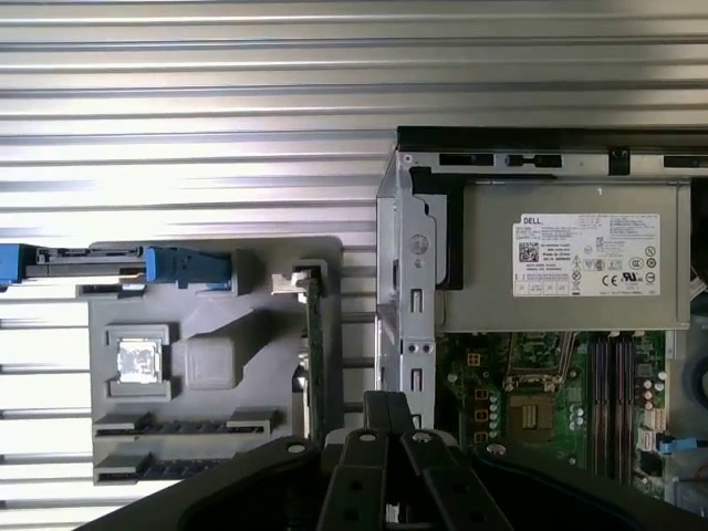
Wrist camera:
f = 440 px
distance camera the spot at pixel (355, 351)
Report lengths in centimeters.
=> 38.1 cm
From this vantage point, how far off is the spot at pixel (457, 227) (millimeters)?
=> 211 mm
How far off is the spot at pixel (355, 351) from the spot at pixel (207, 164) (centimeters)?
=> 20.7 cm
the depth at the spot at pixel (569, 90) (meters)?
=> 0.378 m
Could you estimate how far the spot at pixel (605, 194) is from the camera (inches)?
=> 8.8 in
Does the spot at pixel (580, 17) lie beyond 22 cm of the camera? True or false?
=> true
